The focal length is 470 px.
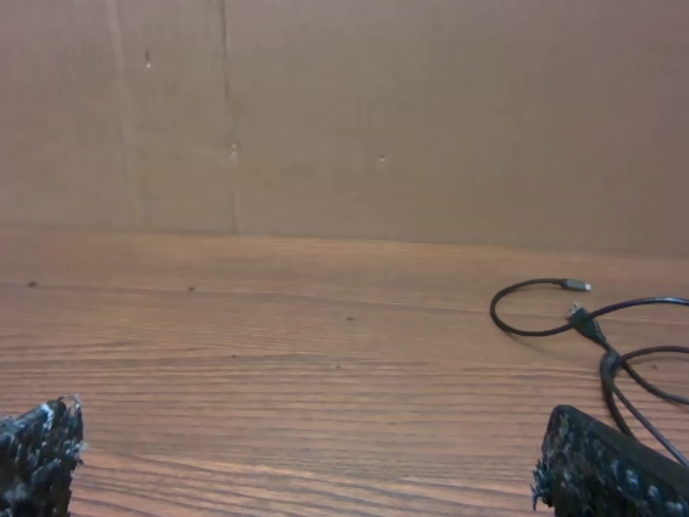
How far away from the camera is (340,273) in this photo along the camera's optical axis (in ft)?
1.748

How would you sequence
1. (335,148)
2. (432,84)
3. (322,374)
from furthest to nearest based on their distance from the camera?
(335,148) > (432,84) > (322,374)

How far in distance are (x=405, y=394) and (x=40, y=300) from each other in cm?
38.5

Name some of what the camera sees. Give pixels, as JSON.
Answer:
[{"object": "cables", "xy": [613, 362]}]

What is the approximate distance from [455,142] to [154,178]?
393mm

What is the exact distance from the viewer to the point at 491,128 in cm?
56.0

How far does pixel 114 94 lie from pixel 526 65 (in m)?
0.495

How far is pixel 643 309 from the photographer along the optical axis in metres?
0.476

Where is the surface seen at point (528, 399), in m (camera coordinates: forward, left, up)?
(0.359, -0.139, -0.107)

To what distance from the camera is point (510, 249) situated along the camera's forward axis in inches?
23.67

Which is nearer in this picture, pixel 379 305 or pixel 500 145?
pixel 379 305

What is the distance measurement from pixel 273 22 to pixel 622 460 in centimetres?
55.6

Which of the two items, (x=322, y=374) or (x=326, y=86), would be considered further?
(x=326, y=86)

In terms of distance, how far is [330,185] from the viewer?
602 mm

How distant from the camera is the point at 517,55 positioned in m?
0.525

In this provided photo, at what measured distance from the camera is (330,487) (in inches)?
11.27

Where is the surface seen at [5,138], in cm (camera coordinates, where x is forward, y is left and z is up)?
(60.0, 45.9, 16.2)

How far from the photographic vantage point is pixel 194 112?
1.877 feet
